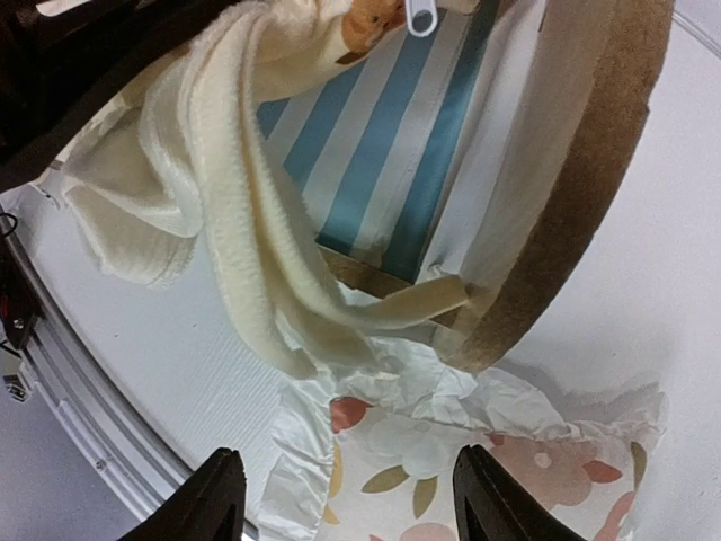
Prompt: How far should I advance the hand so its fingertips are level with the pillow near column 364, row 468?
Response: 88 mm

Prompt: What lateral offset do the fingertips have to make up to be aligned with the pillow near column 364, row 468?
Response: right: 9 mm

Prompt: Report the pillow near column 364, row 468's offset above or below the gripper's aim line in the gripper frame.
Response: down: 129 mm

